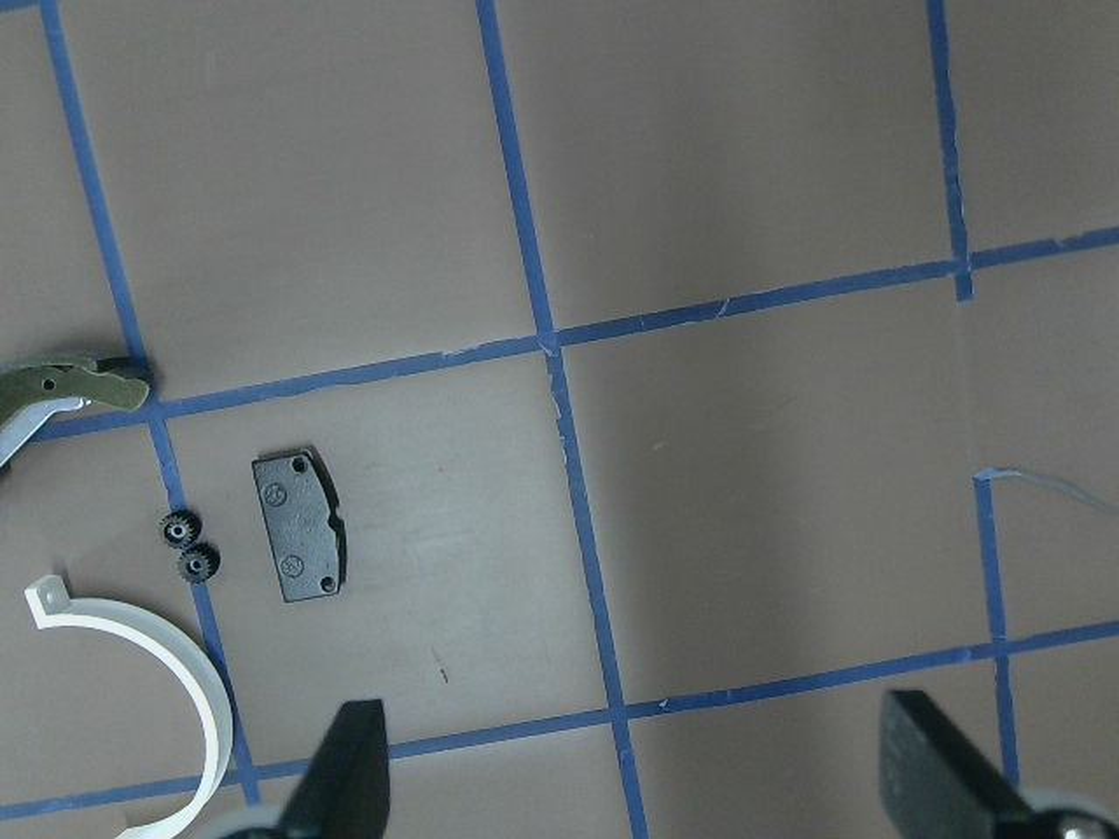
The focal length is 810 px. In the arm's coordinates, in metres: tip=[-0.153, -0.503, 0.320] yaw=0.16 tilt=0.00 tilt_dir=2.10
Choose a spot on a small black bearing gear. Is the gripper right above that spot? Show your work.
Small black bearing gear: pixel (200, 563)
Spot straight below the gripper: (589, 457)
Error right in the image ~ -0.239 m
Error up in the image ~ -0.060 m
Image right, in the arm's axes = (cos(yaw), sin(yaw)) = (cos(0.16), sin(0.16)) = (0.987, 0.159)
Image up, in the arm's axes = (-sin(yaw), cos(yaw)) = (-0.159, 0.987)
Move = error right * image right + error up * image up = -0.239 * (0.987, 0.159) + (-0.060) * (-0.159, 0.987) = (-0.226, -0.097) m
Target = tip + move = (-0.153, -0.503) + (-0.226, -0.097) = (-0.379, -0.600) m
Length of the move = sqrt((-0.226)**2 + (-0.097)**2) = 0.246 m
Lined up (within 0.02 m)? 0.246 >= 0.02, so no
